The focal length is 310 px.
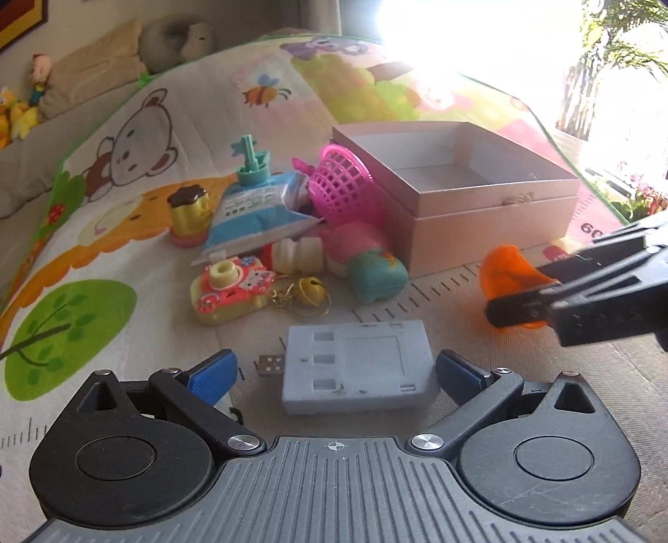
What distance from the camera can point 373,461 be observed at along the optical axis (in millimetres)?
53

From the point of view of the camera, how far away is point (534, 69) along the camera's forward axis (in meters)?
1.29

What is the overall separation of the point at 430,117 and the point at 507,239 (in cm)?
31.4

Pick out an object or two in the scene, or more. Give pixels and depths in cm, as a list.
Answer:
- play mat (104, 251): 26.9 cm
- grey charger (357, 368): 14.9 cm

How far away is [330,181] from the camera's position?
22.9cm

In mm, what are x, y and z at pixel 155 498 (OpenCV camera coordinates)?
(-31, 38, 37)

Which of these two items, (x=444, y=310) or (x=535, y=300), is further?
(x=444, y=310)

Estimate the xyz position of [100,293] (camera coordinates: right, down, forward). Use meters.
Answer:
(-0.210, 0.015, 0.221)

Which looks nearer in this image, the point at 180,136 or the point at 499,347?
the point at 499,347

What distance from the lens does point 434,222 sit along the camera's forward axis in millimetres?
202

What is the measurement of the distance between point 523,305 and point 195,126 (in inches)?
22.39

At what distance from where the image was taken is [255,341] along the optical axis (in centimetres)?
18.6

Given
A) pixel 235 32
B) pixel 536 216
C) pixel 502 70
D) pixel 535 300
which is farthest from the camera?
pixel 502 70

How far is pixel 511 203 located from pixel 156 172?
0.55 metres

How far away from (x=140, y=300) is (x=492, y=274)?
257 mm

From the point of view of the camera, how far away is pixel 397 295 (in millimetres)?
214

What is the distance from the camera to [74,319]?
19.7cm

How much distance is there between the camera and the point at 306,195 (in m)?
0.26
